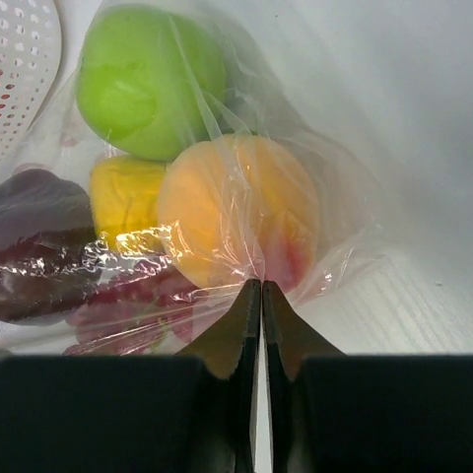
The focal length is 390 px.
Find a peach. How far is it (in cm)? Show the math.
Location: (238, 204)
Endpoints: (235, 283), (242, 136)
Size in the image = √((242 − 235)² + (283 − 136)²) = 147 px
Real size ≈ 6.4 cm
Distance from the camera = focal length × real size ÷ size in the image = 390 × 6.4 ÷ 147 = 17.0 cm
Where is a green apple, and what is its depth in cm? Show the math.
Location: (151, 79)
Endpoints: (81, 62), (219, 105)
Size in the image = √((219 − 81)² + (105 − 62)²) = 145 px
Real size ≈ 7.2 cm
Distance from the camera = focal length × real size ÷ size in the image = 390 × 7.2 ÷ 145 = 19.4 cm
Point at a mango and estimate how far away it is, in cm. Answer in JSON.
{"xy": [125, 182], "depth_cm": 19.6}
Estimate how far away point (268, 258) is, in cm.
16.1
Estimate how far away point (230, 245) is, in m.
0.160
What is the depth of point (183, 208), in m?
0.167
